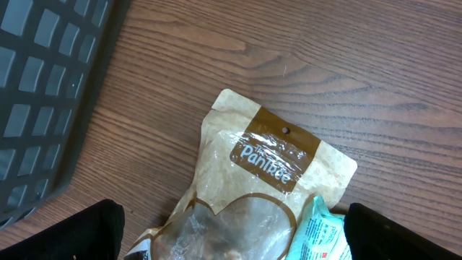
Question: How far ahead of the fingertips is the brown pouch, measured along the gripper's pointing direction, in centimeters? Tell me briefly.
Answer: 11.4 cm more.

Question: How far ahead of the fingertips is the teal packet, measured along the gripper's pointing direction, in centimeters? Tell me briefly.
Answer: 7.0 cm more.

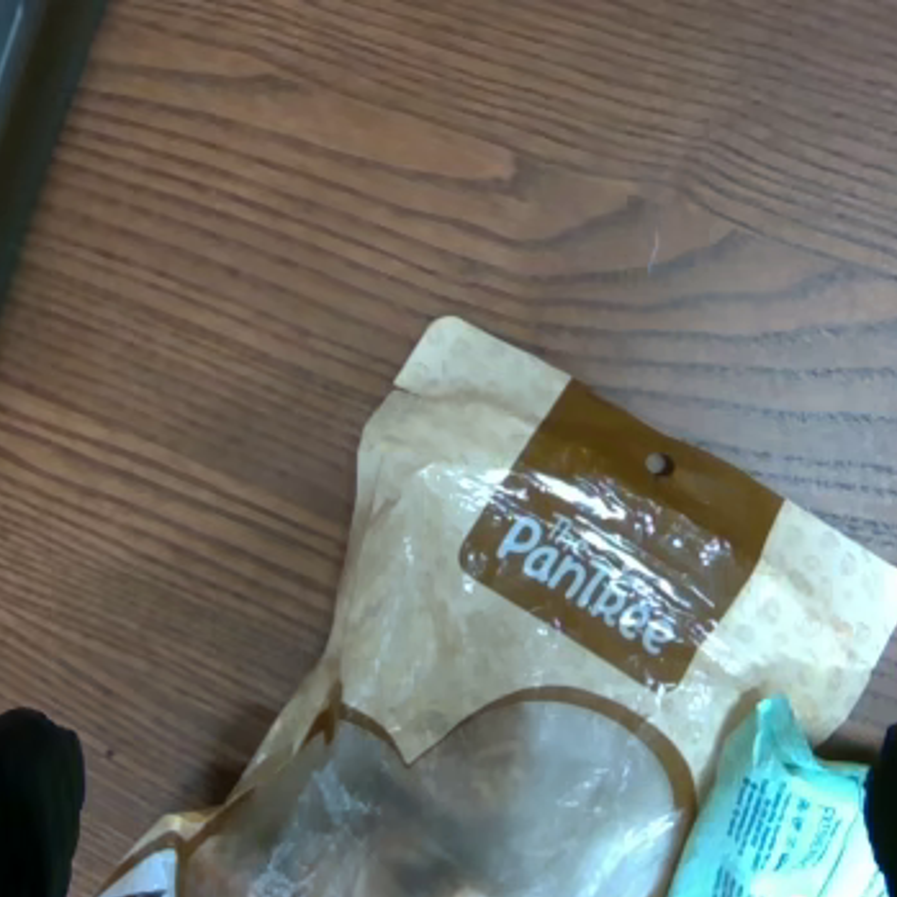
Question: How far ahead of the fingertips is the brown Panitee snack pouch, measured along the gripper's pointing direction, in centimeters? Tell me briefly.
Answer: 11.5 cm more.

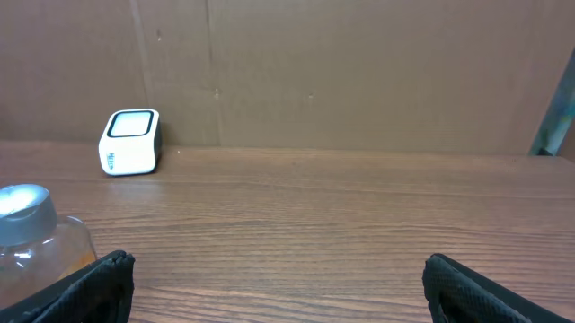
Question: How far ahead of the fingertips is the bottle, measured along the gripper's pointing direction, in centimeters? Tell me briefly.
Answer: 6.4 cm more.

